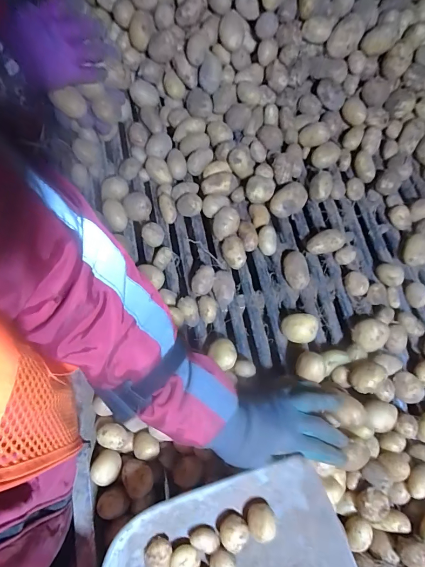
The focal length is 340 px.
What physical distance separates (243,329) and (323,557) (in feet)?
1.052

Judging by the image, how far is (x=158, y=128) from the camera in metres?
0.698

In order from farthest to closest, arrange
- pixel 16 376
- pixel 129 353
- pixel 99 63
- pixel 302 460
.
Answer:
pixel 99 63
pixel 302 460
pixel 129 353
pixel 16 376

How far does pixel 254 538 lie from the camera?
1.023 ft

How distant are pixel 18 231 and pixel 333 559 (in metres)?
0.404

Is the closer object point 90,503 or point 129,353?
point 129,353

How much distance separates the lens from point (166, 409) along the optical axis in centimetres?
31.9

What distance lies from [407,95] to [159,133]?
0.466 m

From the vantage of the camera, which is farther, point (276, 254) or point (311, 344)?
point (276, 254)

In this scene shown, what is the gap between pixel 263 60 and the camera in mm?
706

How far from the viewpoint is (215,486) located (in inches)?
12.91

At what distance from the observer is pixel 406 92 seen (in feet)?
2.273

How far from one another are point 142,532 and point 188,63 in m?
0.733

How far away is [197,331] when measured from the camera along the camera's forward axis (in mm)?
539

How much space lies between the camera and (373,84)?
699 mm

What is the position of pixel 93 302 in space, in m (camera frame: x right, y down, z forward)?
(-0.098, 0.019, 0.279)

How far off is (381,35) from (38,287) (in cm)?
72.6

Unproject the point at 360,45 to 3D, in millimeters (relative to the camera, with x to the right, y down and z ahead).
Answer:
(265, -412, 686)

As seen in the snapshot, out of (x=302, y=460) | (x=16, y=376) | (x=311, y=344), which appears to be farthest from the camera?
(x=311, y=344)

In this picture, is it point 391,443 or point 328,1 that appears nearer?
point 391,443

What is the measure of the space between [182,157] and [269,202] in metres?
0.182

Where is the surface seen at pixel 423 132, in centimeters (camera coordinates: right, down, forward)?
(39.6, -27.2, 68.9)

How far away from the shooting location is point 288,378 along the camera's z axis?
0.466 meters
